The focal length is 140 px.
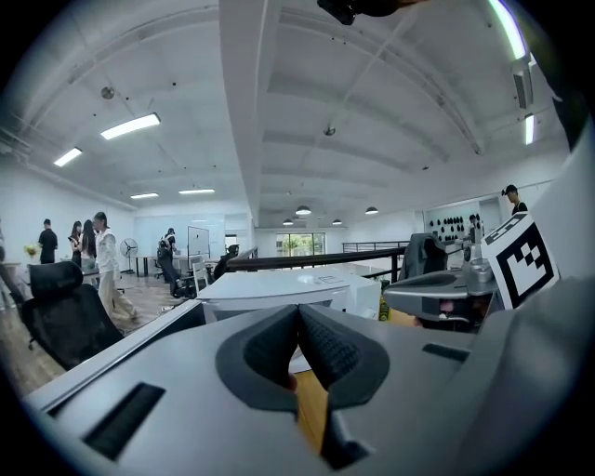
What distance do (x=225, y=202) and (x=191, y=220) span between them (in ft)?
5.378

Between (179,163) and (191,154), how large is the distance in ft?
2.267

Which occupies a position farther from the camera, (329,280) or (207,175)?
(207,175)

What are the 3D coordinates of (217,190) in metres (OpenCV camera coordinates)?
(-3.436, -2.021, 5.486)

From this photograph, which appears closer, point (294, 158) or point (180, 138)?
point (180, 138)

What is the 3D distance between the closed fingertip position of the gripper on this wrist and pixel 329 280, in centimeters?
31.3

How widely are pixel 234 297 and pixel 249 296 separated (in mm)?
33

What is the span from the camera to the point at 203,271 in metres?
2.147

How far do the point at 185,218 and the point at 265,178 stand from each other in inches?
148.27

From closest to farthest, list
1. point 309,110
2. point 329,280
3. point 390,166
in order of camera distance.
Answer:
point 329,280 < point 309,110 < point 390,166

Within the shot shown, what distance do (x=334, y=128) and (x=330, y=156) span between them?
7.736 ft

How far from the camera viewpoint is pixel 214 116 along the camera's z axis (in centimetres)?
225.5

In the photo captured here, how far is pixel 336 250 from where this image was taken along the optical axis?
7.909m

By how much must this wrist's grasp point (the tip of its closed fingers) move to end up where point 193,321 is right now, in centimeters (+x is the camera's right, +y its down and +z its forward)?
(-19.9, 10.5, 9.5)

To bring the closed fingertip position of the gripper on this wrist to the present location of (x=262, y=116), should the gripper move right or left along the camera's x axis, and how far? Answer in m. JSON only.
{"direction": "left", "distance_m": 0.770}

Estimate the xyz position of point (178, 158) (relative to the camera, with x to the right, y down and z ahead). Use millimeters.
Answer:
(-3722, -2464, 3314)

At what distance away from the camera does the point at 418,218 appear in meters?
5.891

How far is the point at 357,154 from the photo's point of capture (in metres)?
4.093

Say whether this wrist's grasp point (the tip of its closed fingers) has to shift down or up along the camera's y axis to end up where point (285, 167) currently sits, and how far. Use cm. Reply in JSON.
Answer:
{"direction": "up", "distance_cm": 256.3}

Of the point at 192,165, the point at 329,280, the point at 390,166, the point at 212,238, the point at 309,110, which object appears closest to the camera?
the point at 329,280

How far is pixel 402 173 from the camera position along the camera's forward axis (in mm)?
4991

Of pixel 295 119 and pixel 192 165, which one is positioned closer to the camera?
pixel 295 119

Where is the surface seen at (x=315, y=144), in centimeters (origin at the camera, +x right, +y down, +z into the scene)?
(55.5, -264.8, 360.5)

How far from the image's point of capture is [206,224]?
5395 millimetres

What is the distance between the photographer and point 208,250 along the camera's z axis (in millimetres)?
5390

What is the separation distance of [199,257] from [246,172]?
4406 mm

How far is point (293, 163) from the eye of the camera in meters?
4.561
